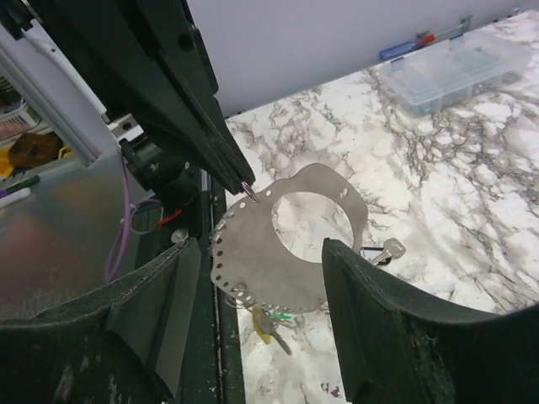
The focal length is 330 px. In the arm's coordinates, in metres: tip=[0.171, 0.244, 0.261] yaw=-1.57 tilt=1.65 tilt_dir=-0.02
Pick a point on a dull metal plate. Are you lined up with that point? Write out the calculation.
Dull metal plate: pixel (251, 258)
Where the gripper would land if lowered straight down: (332, 397)
Error right in the image ≈ -0.018 m
Error up in the image ≈ 0.027 m
Image right, in the arm's axes = (cos(yaw), sin(yaw)) = (cos(-1.57), sin(-1.57)) = (0.001, -1.000)
Image up, in the arm's axes = (-sin(yaw), cos(yaw)) = (1.000, 0.001)
Move = error right * image right + error up * image up = -0.018 * (0.001, -1.000) + 0.027 * (1.000, 0.001) = (0.027, 0.018) m
New position = tip + move = (0.171, 0.244) + (0.027, 0.018) = (0.198, 0.262) m
Distance to move = sqrt(0.027^2 + 0.018^2) = 0.032 m
Lined up (within 0.02 m)? 0.032 >= 0.02, so no
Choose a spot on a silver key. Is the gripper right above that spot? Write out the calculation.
Silver key: pixel (393, 248)
Where the gripper would land if lowered straight down: (332, 397)
Error right in the image ≈ 0.097 m
Error up in the image ≈ 0.154 m
Image right, in the arm's axes = (cos(yaw), sin(yaw)) = (cos(-1.57), sin(-1.57)) = (0.001, -1.000)
Image up, in the arm's axes = (-sin(yaw), cos(yaw)) = (1.000, 0.001)
Move = error right * image right + error up * image up = 0.097 * (0.001, -1.000) + 0.154 * (1.000, 0.001) = (0.154, -0.097) m
New position = tip + move = (0.171, 0.244) + (0.154, -0.097) = (0.325, 0.147) m
Distance to move = sqrt(0.154^2 + (-0.097)^2) = 0.182 m
Lined up (within 0.02 m)? 0.182 >= 0.02, so no
